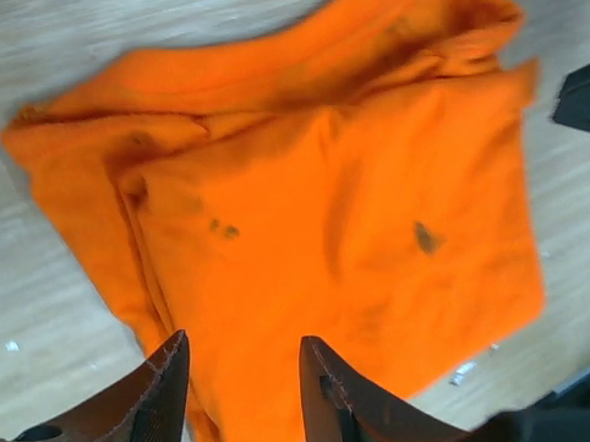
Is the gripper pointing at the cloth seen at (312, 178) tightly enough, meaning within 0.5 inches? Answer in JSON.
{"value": false}
